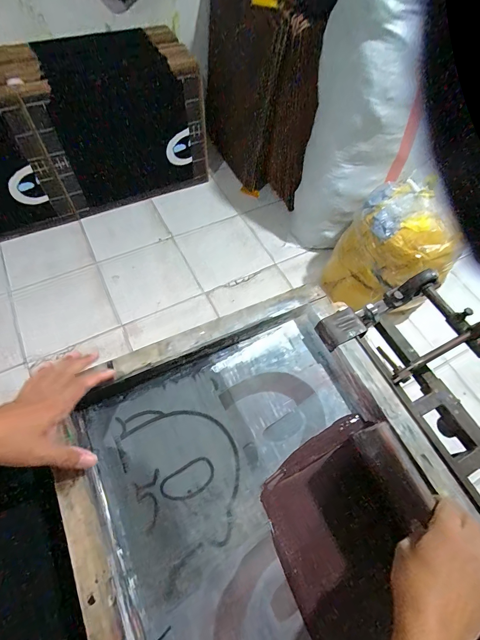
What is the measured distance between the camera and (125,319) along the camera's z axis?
1486 millimetres

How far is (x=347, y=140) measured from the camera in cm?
134.4

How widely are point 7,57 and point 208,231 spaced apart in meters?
1.084

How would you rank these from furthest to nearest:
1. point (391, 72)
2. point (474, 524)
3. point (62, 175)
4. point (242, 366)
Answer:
point (62, 175), point (391, 72), point (242, 366), point (474, 524)

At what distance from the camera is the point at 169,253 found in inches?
68.06

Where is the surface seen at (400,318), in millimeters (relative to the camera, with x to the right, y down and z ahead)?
(778, -7, 1555)

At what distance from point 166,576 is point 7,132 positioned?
5.790ft

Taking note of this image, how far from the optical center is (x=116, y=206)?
1.835m

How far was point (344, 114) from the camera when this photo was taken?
130.5cm

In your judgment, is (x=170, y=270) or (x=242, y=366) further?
(x=170, y=270)

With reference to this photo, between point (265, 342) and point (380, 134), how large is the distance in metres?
1.200

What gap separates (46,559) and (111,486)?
0.125 m

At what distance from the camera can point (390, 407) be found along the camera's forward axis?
0.481 metres

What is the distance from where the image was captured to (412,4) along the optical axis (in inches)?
41.87

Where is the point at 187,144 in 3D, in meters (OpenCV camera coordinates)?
(-0.293, -0.979, 1.787)

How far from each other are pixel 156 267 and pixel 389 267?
1.120 meters

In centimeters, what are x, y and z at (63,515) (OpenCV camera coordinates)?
(-21.4, 23.8, 38.9)

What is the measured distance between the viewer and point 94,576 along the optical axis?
363 millimetres

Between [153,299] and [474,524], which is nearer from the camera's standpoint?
[474,524]

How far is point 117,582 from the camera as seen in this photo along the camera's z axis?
36.9 cm

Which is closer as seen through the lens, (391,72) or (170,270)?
(391,72)

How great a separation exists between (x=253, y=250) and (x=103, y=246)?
2.619 ft

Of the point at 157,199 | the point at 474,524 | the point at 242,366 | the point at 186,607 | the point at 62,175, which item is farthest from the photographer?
the point at 157,199
